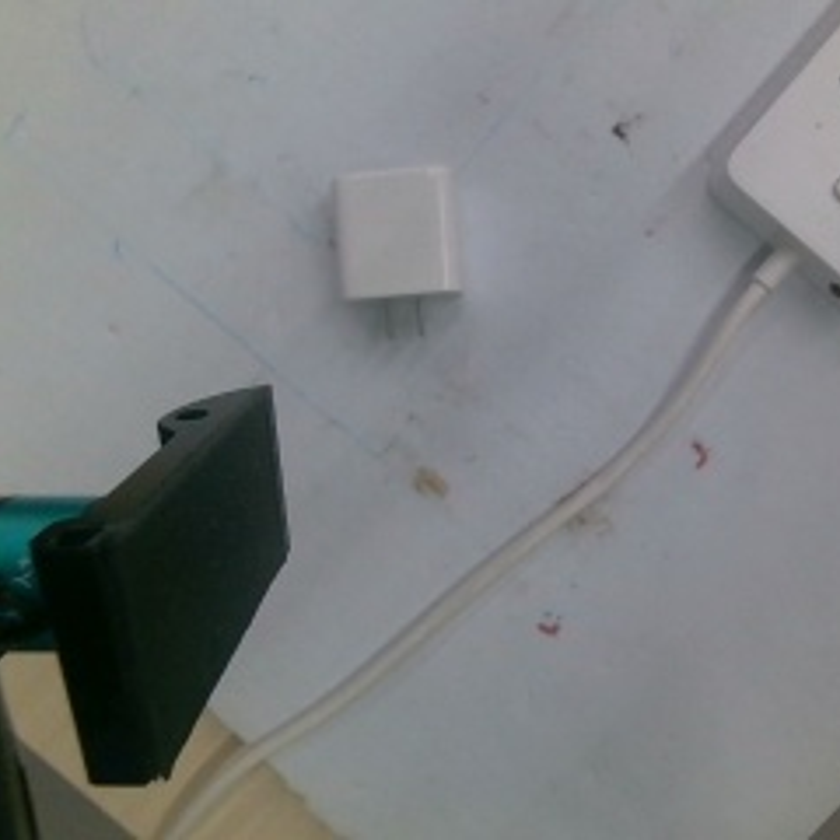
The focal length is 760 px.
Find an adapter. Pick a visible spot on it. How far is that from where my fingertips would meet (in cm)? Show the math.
Where the fingertips would meet: pixel (579, 470), depth: about 11.4 cm
Adapter: pixel (397, 232), depth: about 29.3 cm
Ahead = object depth - fingertip depth = 29.3 - 11.4 = 17.9 cm
Right of the fingertips: about -5.5 cm
Down from the fingertips: about -8.0 cm
Distance = sqrt(ahead^2 + right^2 + down^2) = sqrt(17.9^2 + (-5.5)^2 + (-8.0)^2) = 20.4 cm
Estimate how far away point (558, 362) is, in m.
0.315
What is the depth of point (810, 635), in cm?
31.7
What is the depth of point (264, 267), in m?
0.318
